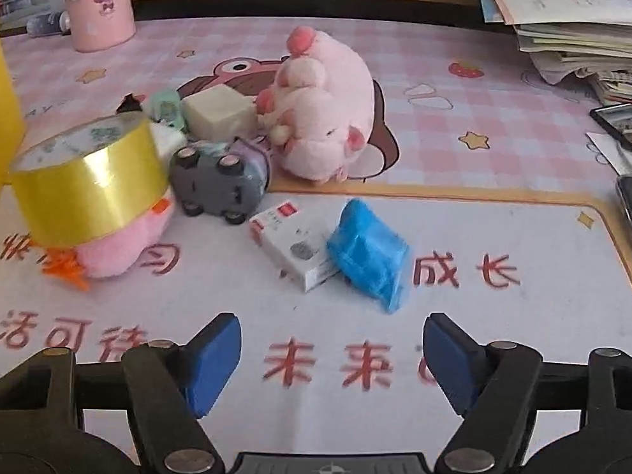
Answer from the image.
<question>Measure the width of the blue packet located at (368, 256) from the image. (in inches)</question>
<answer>1.4 inches.</answer>
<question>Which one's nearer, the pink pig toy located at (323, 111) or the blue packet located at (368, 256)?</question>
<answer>The blue packet.</answer>
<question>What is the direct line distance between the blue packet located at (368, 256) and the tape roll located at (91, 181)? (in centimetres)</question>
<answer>14.5 centimetres.</answer>
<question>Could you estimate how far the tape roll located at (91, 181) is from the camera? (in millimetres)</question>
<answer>212 millimetres.</answer>
